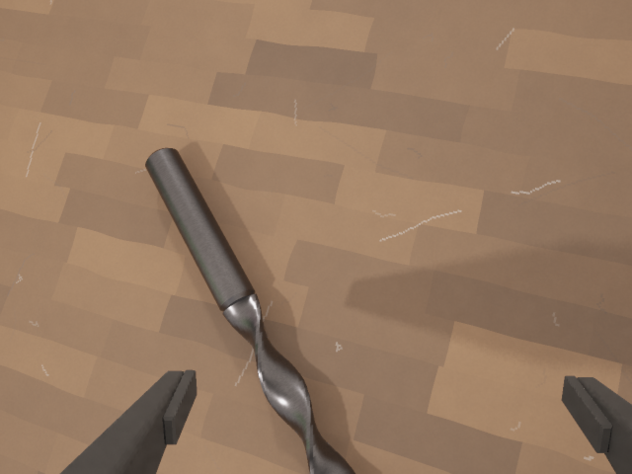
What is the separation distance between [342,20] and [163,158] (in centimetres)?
7.3

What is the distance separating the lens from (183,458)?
176 millimetres

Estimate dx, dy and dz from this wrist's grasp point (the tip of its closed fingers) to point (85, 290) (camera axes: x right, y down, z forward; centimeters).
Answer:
(-9.0, -1.4, 6.8)

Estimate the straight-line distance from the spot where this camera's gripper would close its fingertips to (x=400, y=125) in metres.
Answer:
0.085

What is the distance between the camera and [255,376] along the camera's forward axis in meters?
0.176

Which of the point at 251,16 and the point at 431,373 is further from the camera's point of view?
the point at 251,16

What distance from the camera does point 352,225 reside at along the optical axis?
17.8 cm

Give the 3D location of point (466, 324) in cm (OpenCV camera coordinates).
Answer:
(4.1, 2.4, 16.3)

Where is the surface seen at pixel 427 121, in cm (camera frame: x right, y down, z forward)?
(3.3, -3.5, 17.9)

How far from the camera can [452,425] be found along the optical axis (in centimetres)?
15.9

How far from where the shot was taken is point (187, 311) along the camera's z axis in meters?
0.186

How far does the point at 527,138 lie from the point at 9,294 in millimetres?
176

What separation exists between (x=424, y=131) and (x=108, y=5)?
0.130 meters

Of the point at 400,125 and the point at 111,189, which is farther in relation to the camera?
the point at 111,189

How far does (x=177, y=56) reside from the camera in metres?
0.209

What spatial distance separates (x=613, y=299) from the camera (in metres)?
0.155

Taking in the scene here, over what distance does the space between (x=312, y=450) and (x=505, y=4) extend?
0.142 meters

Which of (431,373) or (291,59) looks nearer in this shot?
(431,373)

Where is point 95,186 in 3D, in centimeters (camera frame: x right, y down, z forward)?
(-7.6, -1.8, 20.6)

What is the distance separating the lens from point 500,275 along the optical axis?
6.46 inches

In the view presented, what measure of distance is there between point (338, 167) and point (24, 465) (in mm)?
137

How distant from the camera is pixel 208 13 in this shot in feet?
0.687

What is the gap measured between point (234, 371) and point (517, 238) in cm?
9.0
